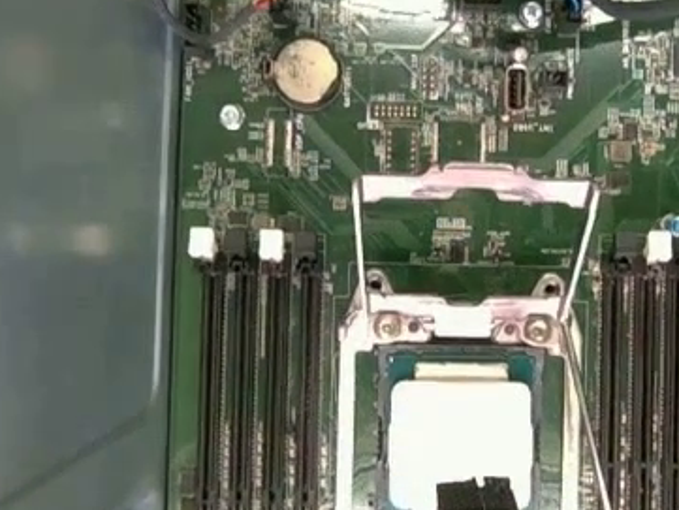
the surface at x=506, y=23 depth estimate	0.230 m
the surface at x=388, y=128 depth estimate	0.235 m
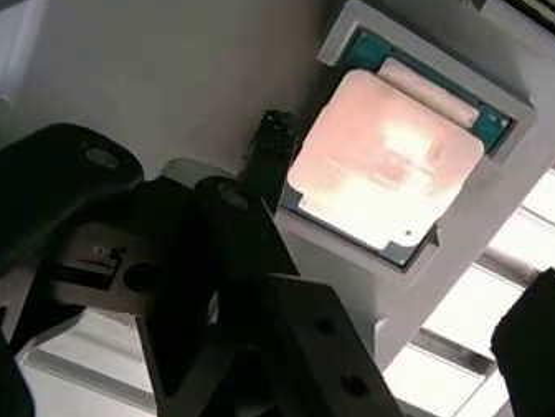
the surface at x=114, y=384 depth estimate	0.258 m
the surface at x=392, y=119 depth estimate	0.169 m
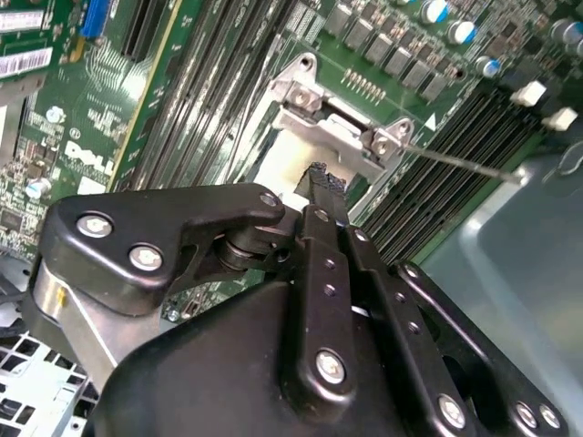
the surface at x=434, y=164 depth estimate	0.184 m
the surface at x=260, y=27 depth estimate	0.153 m
